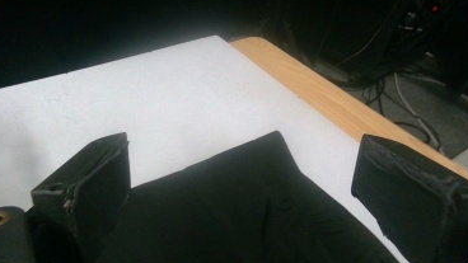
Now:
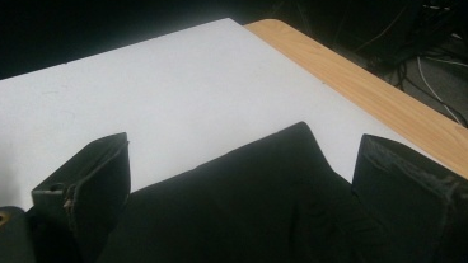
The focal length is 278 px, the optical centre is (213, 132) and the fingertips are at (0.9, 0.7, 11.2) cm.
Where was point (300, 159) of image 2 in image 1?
[274, 163]
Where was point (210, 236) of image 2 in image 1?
[197, 228]
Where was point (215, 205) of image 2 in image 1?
[201, 201]
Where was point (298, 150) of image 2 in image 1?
[272, 155]
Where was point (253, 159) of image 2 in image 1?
[233, 162]
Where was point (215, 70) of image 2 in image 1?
[203, 83]
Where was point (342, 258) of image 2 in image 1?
[305, 244]
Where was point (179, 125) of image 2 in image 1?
[170, 131]
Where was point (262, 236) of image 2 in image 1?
[240, 228]
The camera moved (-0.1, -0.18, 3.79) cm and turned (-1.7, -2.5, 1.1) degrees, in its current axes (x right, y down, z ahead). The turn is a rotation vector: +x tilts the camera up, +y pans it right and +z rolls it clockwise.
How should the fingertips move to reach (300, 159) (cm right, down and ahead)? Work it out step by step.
Same point in image 1: (274, 163)
Lens distortion: small
Corrected for the turn = (274, 163) rotated by (1.7, 2.5, -1.1) degrees = (287, 154)
Shift in x = 287 - 300 = -13 px
Pixels from centre = 287 - 213 = 74 px
Depth = (focal length * move right - pixels from centre * move ahead) / shift = (278 * (-0.1) - 74 * 3.79) / (-13) = (-27.8 - 280.46) / (-13) = -308.26 / (-13) = 23.7 cm
Right of the camera = (x - centre x) * depth / focal length = (300 - 213) * 23.7 / 278 = 7.4 cm
Down from the camera = (y - centre y) * depth / focal length = (159 - 132) * 23.7 / 278 = 2.3 cm
Offset = (right, down, depth) - fingertips = (7.4, 2.3, 23.7) - (0.9, 0.7, 11.2) = (6.5, 1.6, 12.5) cm
If I closed now, would that point be between the fingertips? no
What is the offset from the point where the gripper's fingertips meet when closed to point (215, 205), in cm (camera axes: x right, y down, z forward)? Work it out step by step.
Same point in image 1: (201, 201)
Lens distortion: small
Corrected for the turn = (201, 201) rotated by (1.7, 2.5, -1.1) degrees = (214, 192)
Shift in y = 192 - 205 = -13 px
Pixels from centre = 192 - 132 = 60 px
Depth = (focal length * move down - pixels from centre * move ahead) / shift = (278 * (-0.18) - 60 * 3.79) / (-13) = (-50.04 - 227.4) / (-13) = -277.44 / (-13) = 21.3 cm
Right of the camera = (x - centre x) * depth / focal length = (215 - 213) * 21.3 / 278 = 0.2 cm
Down from the camera = (y - centre y) * depth / focal length = (205 - 132) * 21.3 / 278 = 5.6 cm
Offset = (right, down, depth) - fingertips = (0.2, 5.6, 21.3) - (0.9, 0.7, 11.2) = (-0.7, 4.9, 10.1) cm
If I closed now, would that point be between the fingertips? no
